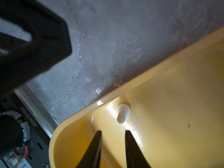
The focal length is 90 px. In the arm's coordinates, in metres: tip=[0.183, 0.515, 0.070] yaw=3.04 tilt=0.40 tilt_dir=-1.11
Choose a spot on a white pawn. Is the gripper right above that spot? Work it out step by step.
White pawn: pixel (122, 113)
Where the gripper would land: (119, 114)
Gap right in the image ≈ 0.007 m
Gap up in the image ≈ 0.009 m
Image right, in the arm's axes = (cos(yaw), sin(yaw)) = (cos(3.04), sin(3.04)) = (-0.995, 0.101)
Image up, in the arm's axes = (-sin(yaw), cos(yaw)) = (-0.101, -0.995)
Move = gap right × image right + gap up × image up = 0.007 × (-0.995, 0.101) + 0.009 × (-0.101, -0.995) = (-0.008, -0.008) m
Goal = tip + move = (0.183, 0.515) + (-0.008, -0.008) = (0.175, 0.507) m
Length of the move = √((-0.008)² + (-0.008)²) = 0.011 m
Lined up (within 0.02 m)? 0.011 < 0.02, so yes
